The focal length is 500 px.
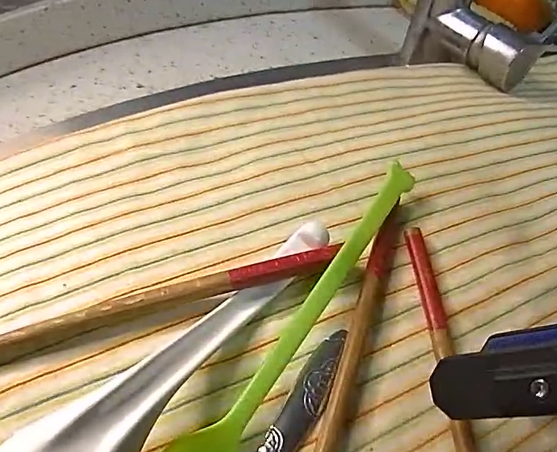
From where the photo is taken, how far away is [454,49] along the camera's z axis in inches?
12.06

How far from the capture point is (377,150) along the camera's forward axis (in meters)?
0.230

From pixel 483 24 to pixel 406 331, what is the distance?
233mm

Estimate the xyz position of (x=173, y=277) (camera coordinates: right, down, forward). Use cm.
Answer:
(-3.7, 1.7, 17.4)

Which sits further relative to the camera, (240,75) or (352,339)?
(240,75)

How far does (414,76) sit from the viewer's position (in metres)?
0.286

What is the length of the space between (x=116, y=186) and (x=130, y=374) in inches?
4.00

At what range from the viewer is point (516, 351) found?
0.379 ft

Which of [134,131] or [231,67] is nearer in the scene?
[134,131]

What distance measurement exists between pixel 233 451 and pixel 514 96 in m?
0.283

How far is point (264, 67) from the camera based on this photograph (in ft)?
1.131

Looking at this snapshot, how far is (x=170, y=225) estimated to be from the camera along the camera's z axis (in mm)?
190

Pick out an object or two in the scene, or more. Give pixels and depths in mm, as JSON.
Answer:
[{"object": "green plastic spoon", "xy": [272, 363], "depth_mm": 143}, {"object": "dark metal utensil handle", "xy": [305, 396], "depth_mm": 148}, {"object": "orange", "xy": [512, 3], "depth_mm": 437}, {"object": "striped cloth", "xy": [548, 201], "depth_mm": 227}]

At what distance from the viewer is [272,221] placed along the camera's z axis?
0.196m

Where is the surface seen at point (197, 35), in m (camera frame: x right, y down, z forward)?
(-0.063, -0.155, 0.372)

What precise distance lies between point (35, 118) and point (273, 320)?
226 mm

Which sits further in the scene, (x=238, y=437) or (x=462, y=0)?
(x=462, y=0)

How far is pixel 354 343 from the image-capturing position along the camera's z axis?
0.523 ft
